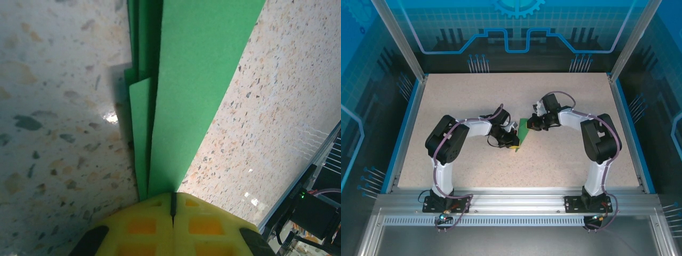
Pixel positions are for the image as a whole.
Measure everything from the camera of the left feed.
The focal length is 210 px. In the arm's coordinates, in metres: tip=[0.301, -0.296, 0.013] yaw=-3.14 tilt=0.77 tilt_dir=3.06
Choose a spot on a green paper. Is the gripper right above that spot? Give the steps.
Green paper: pixel (186, 80)
Going straight down, the gripper lands at: (168, 199)
Offset right in the image ≈ 0.002 m
Offset up in the image ≈ 0.057 m
Image right, in the arm's axes = (cos(yaw), sin(yaw)) = (cos(-3.14), sin(-3.14)) = (-1.000, -0.002)
Image up, in the arm's axes = (-sin(yaw), cos(yaw)) = (0.002, -1.000)
Move = offset right × image right + offset up × image up = 0.002 × (-1.000, -0.002) + 0.057 × (0.002, -1.000) = (-0.002, -0.057) m
Target = tip + move = (0.301, -0.296) + (-0.002, -0.057) = (0.299, -0.353) m
Length of the move = √((-0.002)² + (-0.057)²) = 0.057 m
Lined up (within 0.02 m)? 0.057 ≥ 0.02, so no
